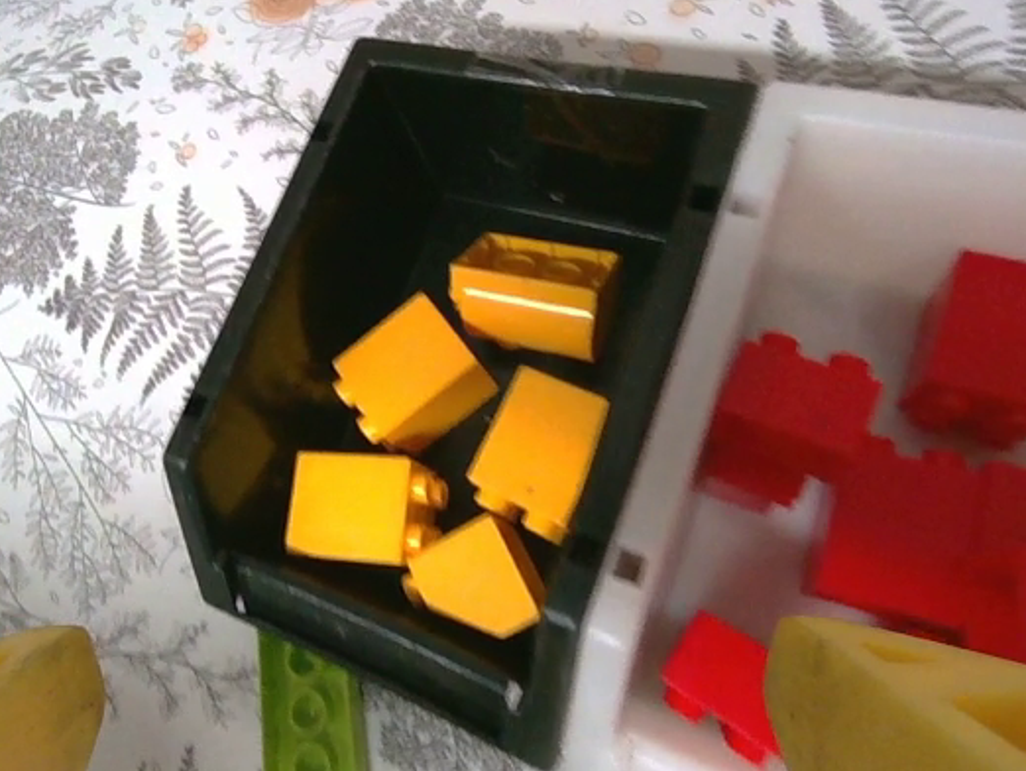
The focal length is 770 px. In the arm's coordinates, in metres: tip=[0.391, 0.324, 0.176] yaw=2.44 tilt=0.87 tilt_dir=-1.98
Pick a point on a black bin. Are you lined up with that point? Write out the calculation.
Black bin: pixel (439, 148)
Spot straight below the gripper: (558, 664)
Error right in the image ≈ -0.032 m
Error up in the image ≈ 0.165 m
Image right, in the arm's axes = (cos(yaw), sin(yaw)) = (cos(2.44), sin(2.44)) = (-0.764, 0.645)
Image up, in the arm's axes = (-sin(yaw), cos(yaw)) = (-0.645, -0.764)
Move = error right * image right + error up * image up = -0.032 * (-0.764, 0.645) + 0.165 * (-0.645, -0.764) = (-0.082, -0.147) m
New position = tip + move = (0.391, 0.324) + (-0.082, -0.147) = (0.309, 0.177) m
Distance to move = sqrt((-0.082)^2 + (-0.147)^2) = 0.168 m
Lined up (within 0.02 m)? 0.168 >= 0.02, so no
